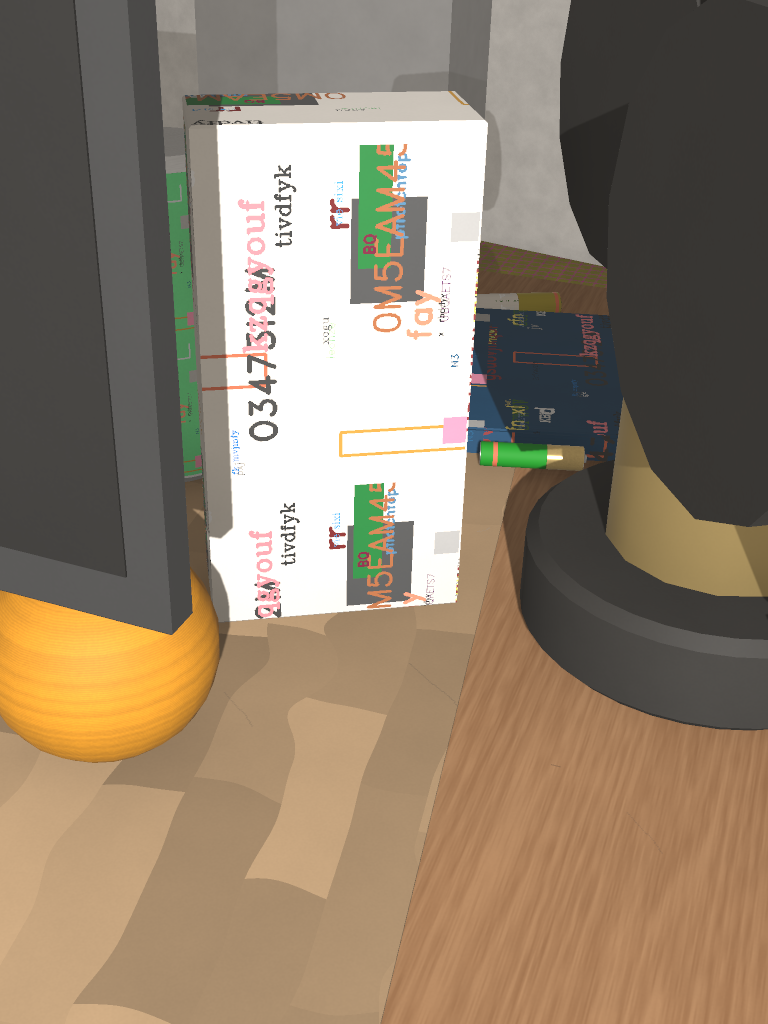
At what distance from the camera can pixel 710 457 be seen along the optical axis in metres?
0.25

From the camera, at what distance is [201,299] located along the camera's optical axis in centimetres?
38.1

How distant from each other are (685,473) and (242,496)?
192mm

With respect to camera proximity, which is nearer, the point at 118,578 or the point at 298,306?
the point at 118,578

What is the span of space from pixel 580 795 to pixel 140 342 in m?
0.22

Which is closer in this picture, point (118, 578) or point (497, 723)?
point (118, 578)

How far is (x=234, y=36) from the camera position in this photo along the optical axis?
2.43 meters

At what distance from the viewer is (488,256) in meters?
3.65

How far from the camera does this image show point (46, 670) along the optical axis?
1.122 ft

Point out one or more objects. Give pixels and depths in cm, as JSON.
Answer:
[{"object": "box", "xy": [333, 343], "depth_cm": 39.6}]

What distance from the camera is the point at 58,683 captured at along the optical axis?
0.34m

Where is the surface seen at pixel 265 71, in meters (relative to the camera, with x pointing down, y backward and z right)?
(-0.845, -2.447, -0.227)

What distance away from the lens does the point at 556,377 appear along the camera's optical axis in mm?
599

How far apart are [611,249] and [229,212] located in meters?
0.13

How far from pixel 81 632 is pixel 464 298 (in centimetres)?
15.5

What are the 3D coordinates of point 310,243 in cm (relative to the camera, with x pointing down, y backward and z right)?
(-8.0, -37.9, -2.2)

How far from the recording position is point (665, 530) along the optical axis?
402mm

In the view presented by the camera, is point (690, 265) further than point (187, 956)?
No
